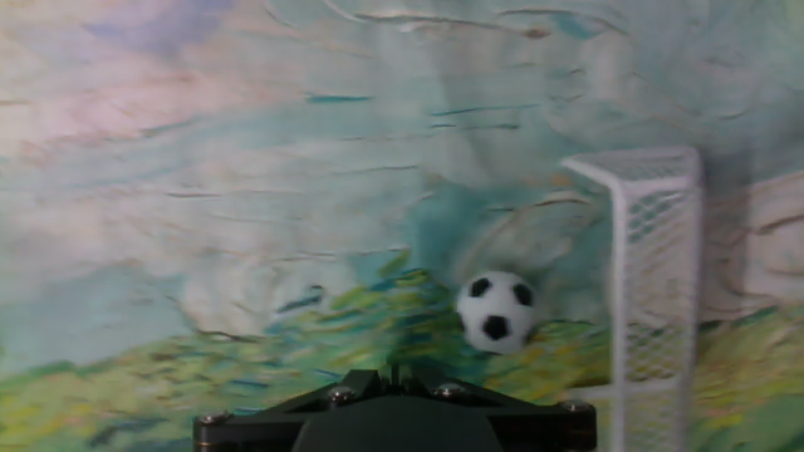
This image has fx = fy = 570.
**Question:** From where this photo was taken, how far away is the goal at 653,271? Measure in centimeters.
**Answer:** Approximately 25.2 cm.

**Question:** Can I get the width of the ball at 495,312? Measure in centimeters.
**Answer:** Approximately 3.1 cm.

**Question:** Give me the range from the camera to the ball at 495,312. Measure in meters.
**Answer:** Approximately 0.222 m.

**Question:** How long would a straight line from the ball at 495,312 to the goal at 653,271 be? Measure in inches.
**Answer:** Approximately 3.2 in.

